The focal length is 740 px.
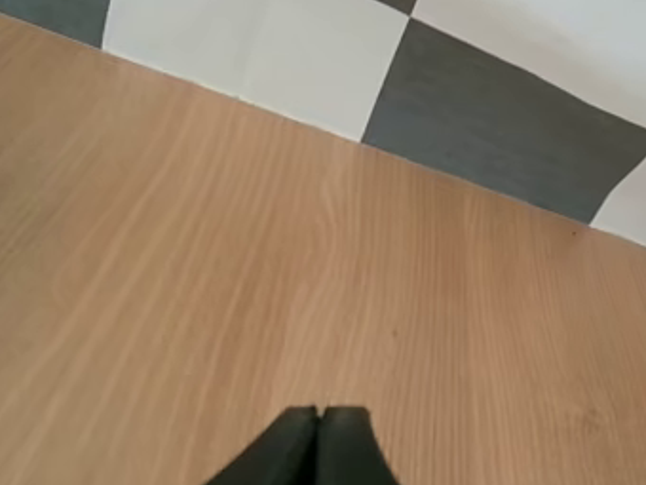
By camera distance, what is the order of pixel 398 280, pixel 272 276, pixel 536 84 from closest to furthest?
pixel 272 276
pixel 398 280
pixel 536 84

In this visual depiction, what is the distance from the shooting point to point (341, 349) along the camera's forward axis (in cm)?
31.9

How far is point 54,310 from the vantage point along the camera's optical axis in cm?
28.9

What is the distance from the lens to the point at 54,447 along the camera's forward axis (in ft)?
0.809

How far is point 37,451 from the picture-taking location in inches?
9.60

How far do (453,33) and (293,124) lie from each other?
0.361 feet

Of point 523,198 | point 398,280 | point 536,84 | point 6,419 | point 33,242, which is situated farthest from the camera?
point 523,198

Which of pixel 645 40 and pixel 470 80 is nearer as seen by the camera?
pixel 645 40

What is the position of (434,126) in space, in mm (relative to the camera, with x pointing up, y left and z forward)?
(70, -68, 438)

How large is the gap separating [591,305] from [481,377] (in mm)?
108

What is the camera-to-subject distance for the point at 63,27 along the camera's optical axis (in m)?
0.436

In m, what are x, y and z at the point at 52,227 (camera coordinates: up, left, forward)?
(0.007, 0.111, 0.322)

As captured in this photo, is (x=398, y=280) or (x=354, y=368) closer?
(x=354, y=368)

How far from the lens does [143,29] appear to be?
43.0 cm

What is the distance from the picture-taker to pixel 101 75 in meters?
0.421

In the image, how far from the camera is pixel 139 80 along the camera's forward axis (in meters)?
0.428

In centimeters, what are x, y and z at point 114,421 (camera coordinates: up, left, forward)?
(-6.1, 6.9, 26.0)

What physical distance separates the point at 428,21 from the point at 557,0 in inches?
2.76

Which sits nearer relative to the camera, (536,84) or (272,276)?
(272,276)

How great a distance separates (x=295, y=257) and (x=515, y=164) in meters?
0.169

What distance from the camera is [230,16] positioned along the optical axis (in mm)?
417

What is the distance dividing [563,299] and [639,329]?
0.157 feet

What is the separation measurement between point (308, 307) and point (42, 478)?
131 mm
